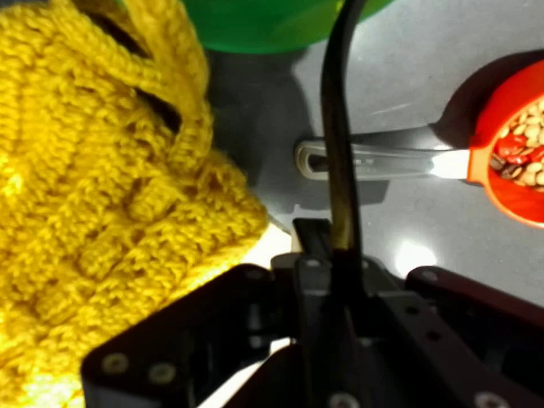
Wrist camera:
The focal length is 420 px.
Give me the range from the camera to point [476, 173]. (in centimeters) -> 17.5cm
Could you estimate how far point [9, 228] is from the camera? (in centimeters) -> 16.1cm
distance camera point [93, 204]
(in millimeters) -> 162mm
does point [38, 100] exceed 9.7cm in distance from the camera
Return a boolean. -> True
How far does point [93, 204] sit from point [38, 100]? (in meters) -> 0.044m
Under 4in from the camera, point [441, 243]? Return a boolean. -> False
